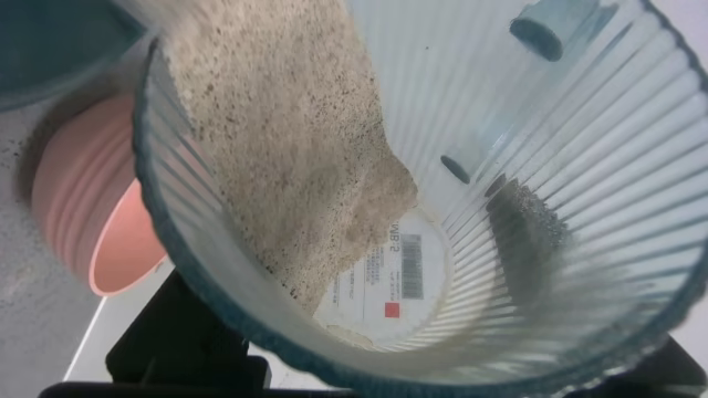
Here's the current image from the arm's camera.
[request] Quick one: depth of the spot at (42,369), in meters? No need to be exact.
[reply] 0.40 m
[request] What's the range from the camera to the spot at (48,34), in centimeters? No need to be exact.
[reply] 10 cm
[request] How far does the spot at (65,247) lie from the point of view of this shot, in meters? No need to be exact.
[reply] 0.19 m
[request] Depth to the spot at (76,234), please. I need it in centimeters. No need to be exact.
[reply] 18 cm
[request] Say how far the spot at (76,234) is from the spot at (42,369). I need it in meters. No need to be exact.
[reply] 0.34 m
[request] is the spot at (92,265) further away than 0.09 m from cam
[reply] Yes
